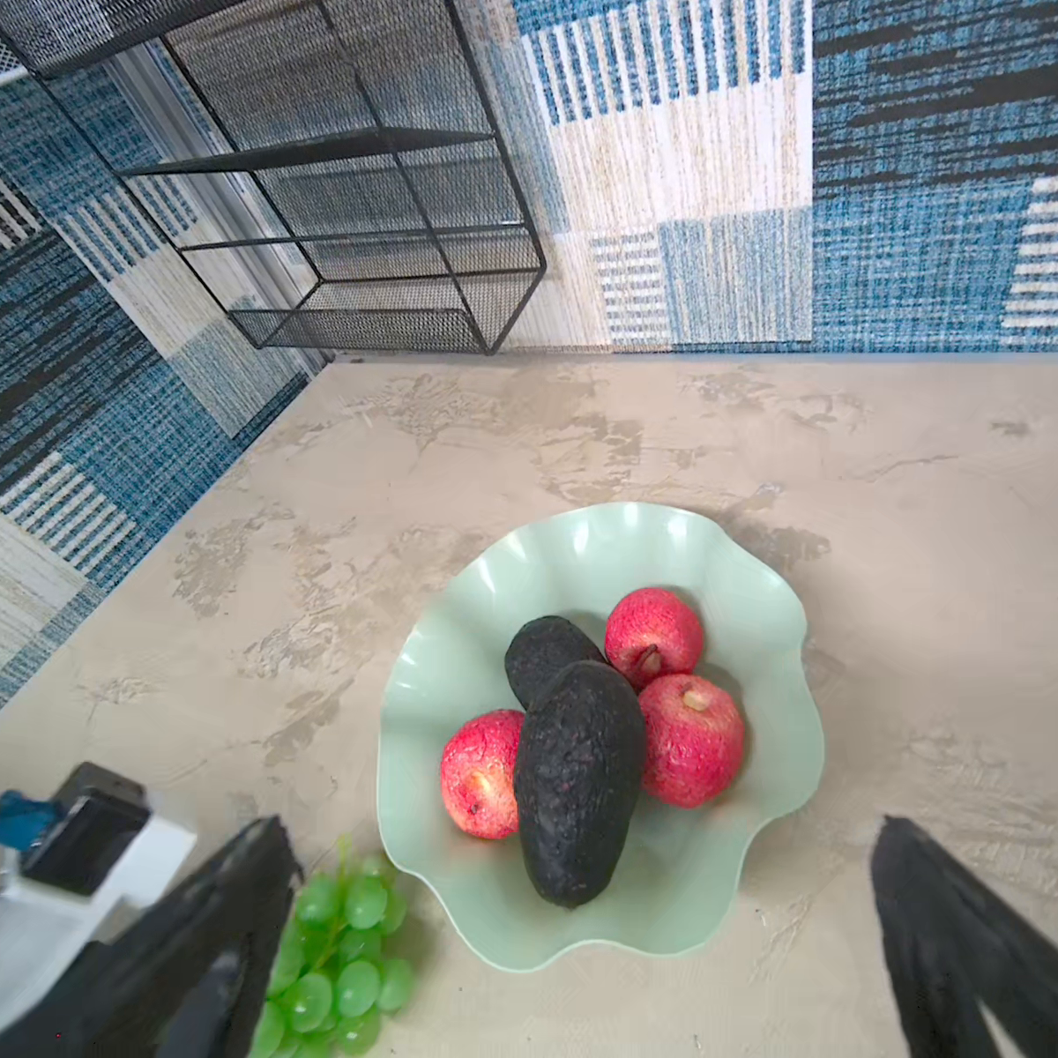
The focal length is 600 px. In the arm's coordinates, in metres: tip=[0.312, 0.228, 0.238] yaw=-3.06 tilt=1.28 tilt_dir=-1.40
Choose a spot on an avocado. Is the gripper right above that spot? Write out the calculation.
Avocado: pixel (583, 729)
Where the gripper would land: (729, 1052)
Gap right in the image ≈ -0.033 m
Gap up in the image ≈ 0.088 m
Image right, in the arm's axes = (cos(yaw), sin(yaw)) = (cos(-3.06), sin(-3.06)) = (-0.997, -0.082)
Image up, in the arm's axes = (-sin(yaw), cos(yaw)) = (0.082, -0.997)
Move = gap right · image right + gap up · image up = -0.033 · (-0.997, -0.082) + 0.088 · (0.082, -0.997) = (0.040, -0.085) m
New position = tip + move = (0.312, 0.228) + (0.040, -0.085) = (0.352, 0.143) m
Length of the move = √(0.040² + (-0.085)²) = 0.094 m
Lined up (within 0.02 m)? 0.094 ≥ 0.02, so no
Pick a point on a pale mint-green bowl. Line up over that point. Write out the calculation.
Pale mint-green bowl: pixel (565, 567)
Where the gripper would land: (729, 1052)
Gap right in the image ≈ -0.058 m
Gap up in the image ≈ 0.221 m
Image right, in the arm's axes = (cos(yaw), sin(yaw)) = (cos(-3.06), sin(-3.06)) = (-0.997, -0.082)
Image up, in the arm's axes = (-sin(yaw), cos(yaw)) = (0.082, -0.997)
Move = gap right · image right + gap up · image up = -0.058 · (-0.997, -0.082) + 0.221 · (0.082, -0.997) = (0.076, -0.216) m
New position = tip + move = (0.312, 0.228) + (0.076, -0.216) = (0.388, 0.012) m
Length of the move = √(0.076² + (-0.216)²) = 0.229 m
Lined up already (within 0.02 m)? 0.229 ≥ 0.02, so no
